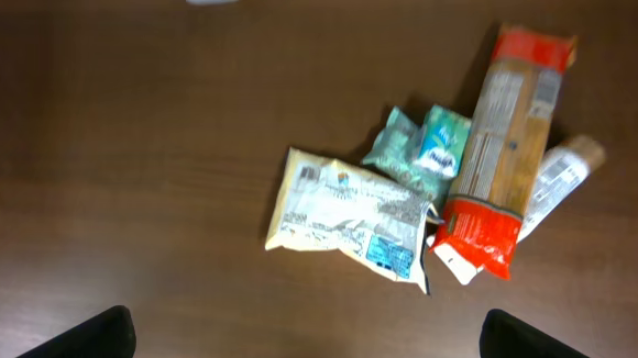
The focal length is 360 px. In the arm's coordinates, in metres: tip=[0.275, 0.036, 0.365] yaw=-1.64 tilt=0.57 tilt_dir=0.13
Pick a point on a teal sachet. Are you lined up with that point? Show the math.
Teal sachet: pixel (425, 140)
Spot straight below the gripper: (343, 260)
Error right in the picture ~ 0.096 m
Error up in the picture ~ 0.141 m
Picture right, in the arm's axes = (cos(yaw), sin(yaw)) = (cos(-1.64), sin(-1.64)) = (-0.069, -0.998)
Picture up, in the arm's axes = (-sin(yaw), cos(yaw)) = (0.998, -0.069)
Move = error right * picture right + error up * picture up = 0.096 * (-0.069, -0.998) + 0.141 * (0.998, -0.069) = (0.134, -0.106) m
New position = tip + move = (0.275, 0.036) + (0.134, -0.106) = (0.409, -0.070) m
Distance to move = sqrt(0.134**2 + (-0.106)**2) = 0.171 m
Lined up (within 0.02 m)? 0.171 >= 0.02, so no
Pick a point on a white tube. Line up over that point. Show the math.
White tube: pixel (564, 174)
Spot straight below the gripper: (343, 260)
Error right in the picture ~ 0.250 m
Error up in the picture ~ 0.101 m
Picture right, in the arm's axes = (cos(yaw), sin(yaw)) = (cos(-1.64), sin(-1.64)) = (-0.069, -0.998)
Picture up, in the arm's axes = (-sin(yaw), cos(yaw)) = (0.998, -0.069)
Move = error right * picture right + error up * picture up = 0.250 * (-0.069, -0.998) + 0.101 * (0.998, -0.069) = (0.084, -0.256) m
New position = tip + move = (0.275, 0.036) + (0.084, -0.256) = (0.359, -0.220) m
Distance to move = sqrt(0.084**2 + (-0.256)**2) = 0.269 m
Lined up already (within 0.02 m)? 0.269 >= 0.02, so no
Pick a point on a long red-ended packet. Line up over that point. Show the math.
Long red-ended packet: pixel (513, 131)
Spot straight below the gripper: (343, 260)
Error right in the picture ~ 0.194 m
Error up in the picture ~ 0.149 m
Picture right, in the arm's axes = (cos(yaw), sin(yaw)) = (cos(-1.64), sin(-1.64)) = (-0.069, -0.998)
Picture up, in the arm's axes = (-sin(yaw), cos(yaw)) = (0.998, -0.069)
Move = error right * picture right + error up * picture up = 0.194 * (-0.069, -0.998) + 0.149 * (0.998, -0.069) = (0.135, -0.204) m
New position = tip + move = (0.275, 0.036) + (0.135, -0.204) = (0.410, -0.168) m
Distance to move = sqrt(0.135**2 + (-0.204)**2) = 0.245 m
Lined up already (within 0.02 m)? 0.245 >= 0.02, so no
